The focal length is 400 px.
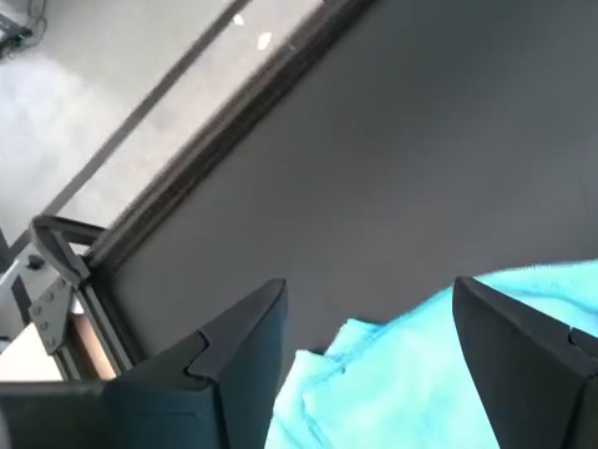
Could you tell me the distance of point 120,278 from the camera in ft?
1.42

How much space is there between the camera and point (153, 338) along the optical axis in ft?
1.30

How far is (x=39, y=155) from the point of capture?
1.99 meters

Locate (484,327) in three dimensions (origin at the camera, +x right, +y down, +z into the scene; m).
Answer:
(0.040, 0.022, 0.084)

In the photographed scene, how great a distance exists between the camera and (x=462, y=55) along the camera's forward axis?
0.33 metres

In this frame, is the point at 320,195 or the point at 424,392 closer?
the point at 424,392

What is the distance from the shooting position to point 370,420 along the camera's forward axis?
0.896 ft

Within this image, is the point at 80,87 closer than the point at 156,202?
No

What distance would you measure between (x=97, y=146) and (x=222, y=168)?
163.7 centimetres

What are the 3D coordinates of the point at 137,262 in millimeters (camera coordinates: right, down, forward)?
(-164, 39, 427)

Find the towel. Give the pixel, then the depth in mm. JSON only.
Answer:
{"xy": [417, 374], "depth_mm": 268}

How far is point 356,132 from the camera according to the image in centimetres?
35.3

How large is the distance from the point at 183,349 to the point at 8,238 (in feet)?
7.49

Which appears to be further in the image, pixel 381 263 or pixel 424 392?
pixel 381 263

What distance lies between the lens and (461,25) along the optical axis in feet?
1.09

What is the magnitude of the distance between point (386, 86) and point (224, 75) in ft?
4.46

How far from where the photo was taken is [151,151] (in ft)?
5.47

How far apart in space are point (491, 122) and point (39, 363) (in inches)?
19.16
